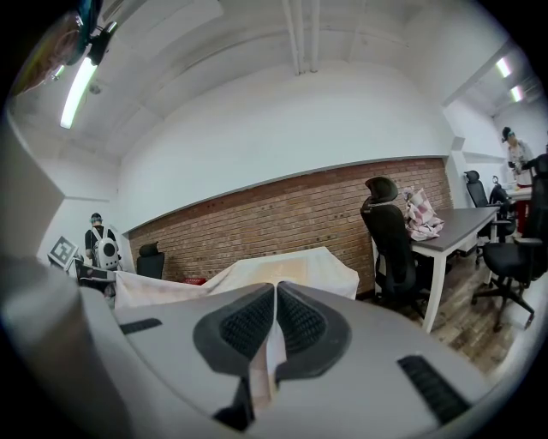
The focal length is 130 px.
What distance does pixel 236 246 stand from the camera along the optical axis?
4.399 ft

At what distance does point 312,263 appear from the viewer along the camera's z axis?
72.5 cm

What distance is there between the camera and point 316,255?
87.5cm

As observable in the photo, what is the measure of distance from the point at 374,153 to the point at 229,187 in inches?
57.97

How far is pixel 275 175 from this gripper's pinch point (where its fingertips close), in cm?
113.2

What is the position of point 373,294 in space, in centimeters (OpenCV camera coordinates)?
(106.0, 83.0, 110.6)

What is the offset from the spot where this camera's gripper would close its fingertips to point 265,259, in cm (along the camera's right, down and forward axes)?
(-8.7, 28.4, 94.1)

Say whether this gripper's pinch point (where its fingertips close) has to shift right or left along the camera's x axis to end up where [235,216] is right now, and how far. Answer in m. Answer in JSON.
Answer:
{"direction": "left", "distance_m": 0.434}

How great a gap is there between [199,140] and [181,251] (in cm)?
143.5

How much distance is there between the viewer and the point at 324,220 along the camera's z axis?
121.0 cm

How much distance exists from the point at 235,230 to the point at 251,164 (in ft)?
2.292

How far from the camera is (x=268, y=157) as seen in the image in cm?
115.1

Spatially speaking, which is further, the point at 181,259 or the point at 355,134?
the point at 181,259

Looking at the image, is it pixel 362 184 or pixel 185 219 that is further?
pixel 185 219

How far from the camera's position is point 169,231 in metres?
1.503

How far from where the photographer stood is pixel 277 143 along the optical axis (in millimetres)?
1136

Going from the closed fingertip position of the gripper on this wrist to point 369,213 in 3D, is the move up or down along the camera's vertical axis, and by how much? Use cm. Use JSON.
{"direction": "up", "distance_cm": 9.5}

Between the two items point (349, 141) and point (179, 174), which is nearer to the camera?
point (349, 141)

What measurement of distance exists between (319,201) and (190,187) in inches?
55.54

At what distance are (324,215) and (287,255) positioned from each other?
53.7cm

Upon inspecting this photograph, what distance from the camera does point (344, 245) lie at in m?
1.177

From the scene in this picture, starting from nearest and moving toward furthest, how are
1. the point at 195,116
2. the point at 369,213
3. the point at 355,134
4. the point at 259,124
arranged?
1. the point at 369,213
2. the point at 355,134
3. the point at 259,124
4. the point at 195,116

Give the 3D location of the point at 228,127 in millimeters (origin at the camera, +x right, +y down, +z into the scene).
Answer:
(-545, -1020, 1214)

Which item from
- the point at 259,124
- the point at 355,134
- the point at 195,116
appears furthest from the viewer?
the point at 195,116

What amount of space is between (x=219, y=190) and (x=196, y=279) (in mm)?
1141

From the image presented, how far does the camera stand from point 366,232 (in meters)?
1.144

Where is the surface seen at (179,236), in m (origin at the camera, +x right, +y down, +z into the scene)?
(-1.298, 0.229, 1.472)
